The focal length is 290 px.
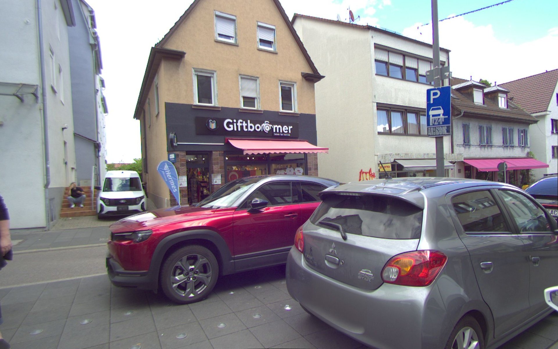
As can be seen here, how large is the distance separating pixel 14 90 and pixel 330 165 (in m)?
16.7

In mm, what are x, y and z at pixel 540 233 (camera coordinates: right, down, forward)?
(2562, 536, 2821)

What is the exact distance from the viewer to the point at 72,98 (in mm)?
19078

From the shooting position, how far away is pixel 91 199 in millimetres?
12542

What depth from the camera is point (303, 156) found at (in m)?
14.5

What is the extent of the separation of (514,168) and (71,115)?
36.1 metres

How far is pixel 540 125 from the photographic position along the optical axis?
28758mm

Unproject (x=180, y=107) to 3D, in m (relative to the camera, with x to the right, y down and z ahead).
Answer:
(-3.97, -2.61, 11.31)

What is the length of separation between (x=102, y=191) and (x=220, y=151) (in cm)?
478

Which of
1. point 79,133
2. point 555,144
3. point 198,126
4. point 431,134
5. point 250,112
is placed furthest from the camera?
point 555,144

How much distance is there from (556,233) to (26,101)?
12691 millimetres

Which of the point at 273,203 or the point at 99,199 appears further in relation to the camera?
the point at 99,199

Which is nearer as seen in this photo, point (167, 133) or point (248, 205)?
point (248, 205)

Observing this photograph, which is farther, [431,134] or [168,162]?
[168,162]

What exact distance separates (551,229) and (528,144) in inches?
1392

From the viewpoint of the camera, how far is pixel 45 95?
1043 cm

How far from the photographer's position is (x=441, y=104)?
5.52 metres

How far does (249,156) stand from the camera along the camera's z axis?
16028mm

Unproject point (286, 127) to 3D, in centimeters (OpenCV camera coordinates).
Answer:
(27, -226, 1371)

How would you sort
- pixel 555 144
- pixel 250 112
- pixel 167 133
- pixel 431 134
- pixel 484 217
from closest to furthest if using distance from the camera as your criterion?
1. pixel 484 217
2. pixel 431 134
3. pixel 167 133
4. pixel 250 112
5. pixel 555 144

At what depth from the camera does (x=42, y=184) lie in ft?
30.6

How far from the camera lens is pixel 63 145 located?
45.9 ft

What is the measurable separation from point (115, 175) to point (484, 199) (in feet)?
44.0
